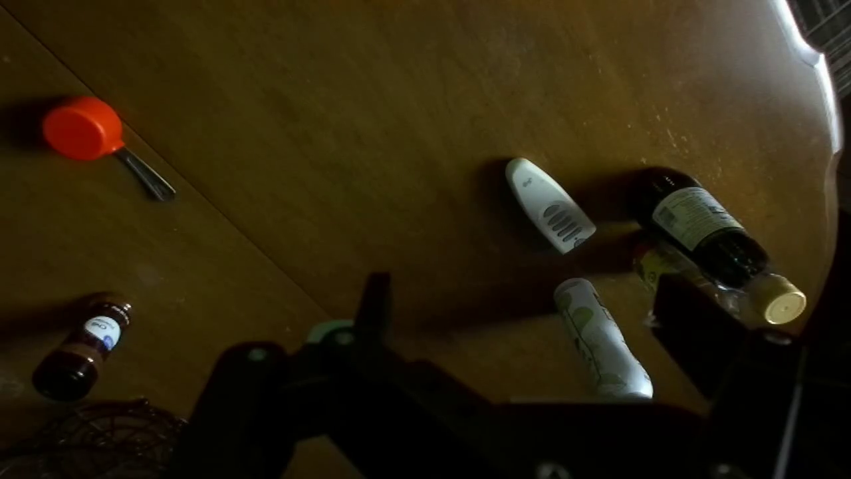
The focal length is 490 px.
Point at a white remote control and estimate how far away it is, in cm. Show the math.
Location: (550, 205)
Edge pixels: (528, 218), (562, 187)
Apparent size = √((562 - 528)² + (218 - 187)²) = 46 px
True size ≈ 4.8 cm
Depth = focal length × true size / apparent size = 490 × 4.8 / 46 = 51.1 cm
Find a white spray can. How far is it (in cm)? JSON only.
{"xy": [601, 340], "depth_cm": 52.5}
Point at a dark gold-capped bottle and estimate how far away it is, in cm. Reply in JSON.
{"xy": [698, 219], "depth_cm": 45.5}
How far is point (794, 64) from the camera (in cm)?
50.3
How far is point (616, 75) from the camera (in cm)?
49.0
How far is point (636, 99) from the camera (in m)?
0.505
